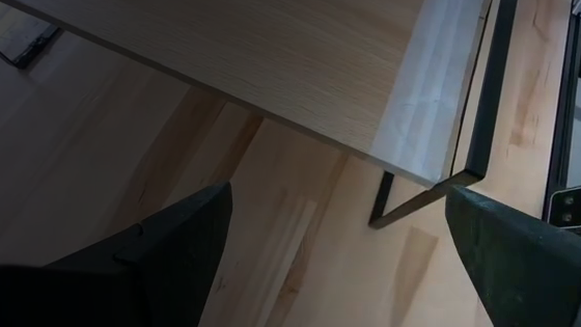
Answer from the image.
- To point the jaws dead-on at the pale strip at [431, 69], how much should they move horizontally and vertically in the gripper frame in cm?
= right by 6.9 and up by 2.5
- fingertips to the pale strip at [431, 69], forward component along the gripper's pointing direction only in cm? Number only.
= 13.5
